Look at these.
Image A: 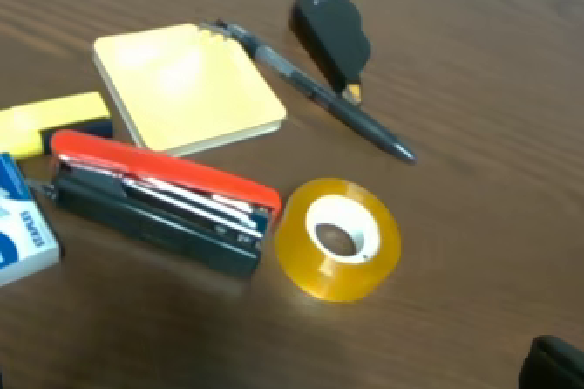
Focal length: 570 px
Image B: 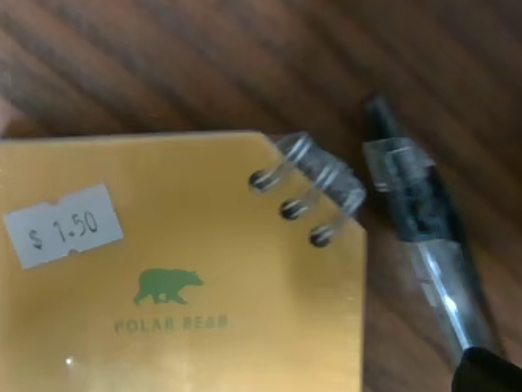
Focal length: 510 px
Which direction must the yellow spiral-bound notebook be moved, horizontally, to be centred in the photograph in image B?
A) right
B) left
A
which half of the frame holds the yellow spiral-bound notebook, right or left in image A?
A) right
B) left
B
